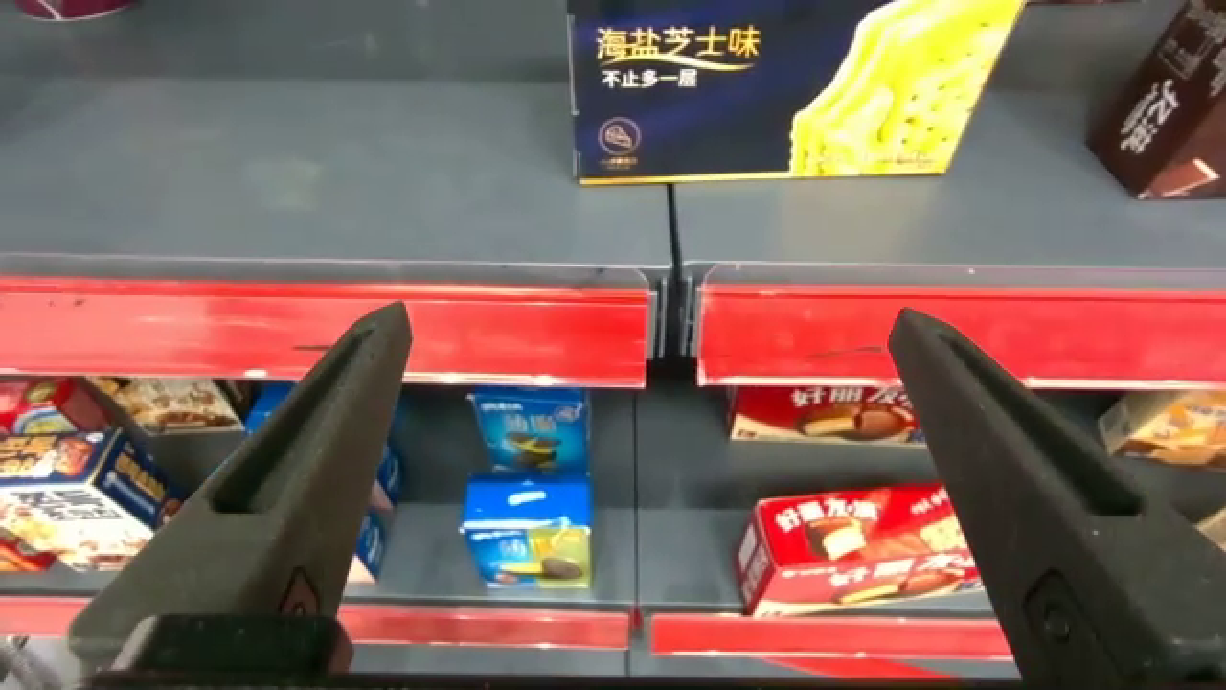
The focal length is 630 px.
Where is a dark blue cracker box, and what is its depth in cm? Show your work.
Position in the image: (525, 528)
Edge pixels: (462, 530), (590, 530)
Size in pixels = 590 - 462 = 128 px
Real size: about 9.5 cm
Distance = focal length * real size / size in pixels = 630 * 9.5 / 128 = 46.8 cm
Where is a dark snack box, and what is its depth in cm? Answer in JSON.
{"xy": [840, 549], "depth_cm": 46.6}
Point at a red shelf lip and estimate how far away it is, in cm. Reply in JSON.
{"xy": [786, 334], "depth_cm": 23.1}
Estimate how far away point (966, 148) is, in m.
0.276
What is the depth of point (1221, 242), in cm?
23.3
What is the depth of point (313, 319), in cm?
23.7
